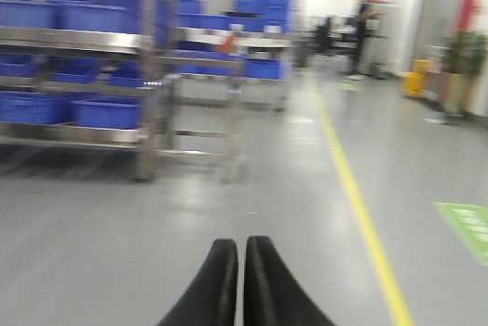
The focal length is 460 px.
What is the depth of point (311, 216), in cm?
246.7
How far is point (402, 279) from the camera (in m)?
1.91
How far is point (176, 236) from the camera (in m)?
2.16
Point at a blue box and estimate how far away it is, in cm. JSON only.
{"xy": [113, 113], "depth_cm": 266.6}
